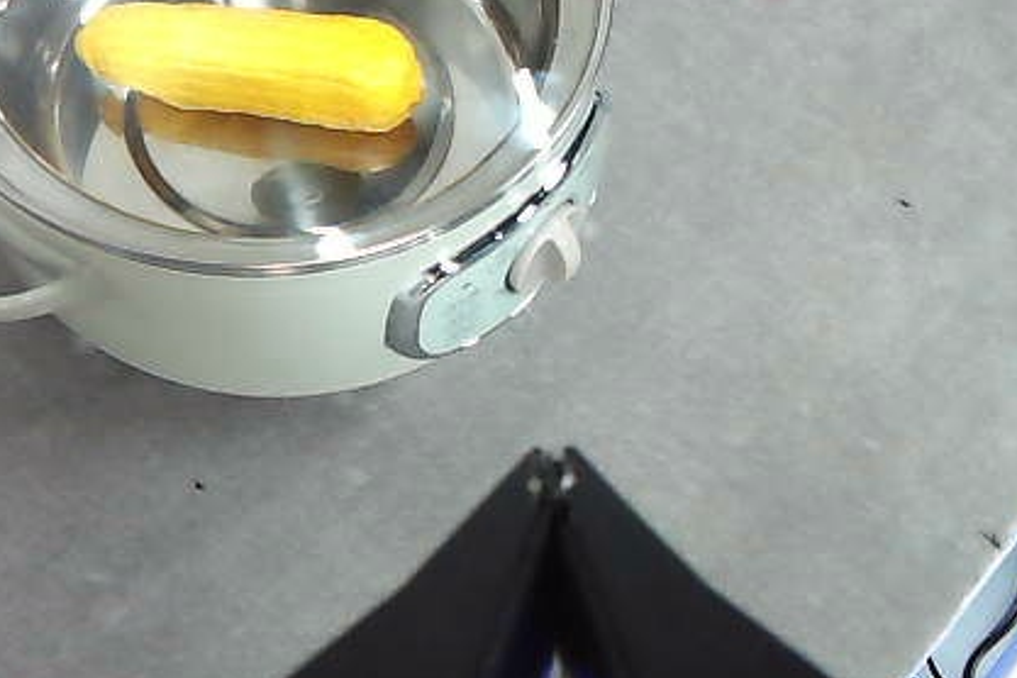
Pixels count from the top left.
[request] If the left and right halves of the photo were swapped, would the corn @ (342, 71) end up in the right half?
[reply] yes
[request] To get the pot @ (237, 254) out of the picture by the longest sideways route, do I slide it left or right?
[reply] right
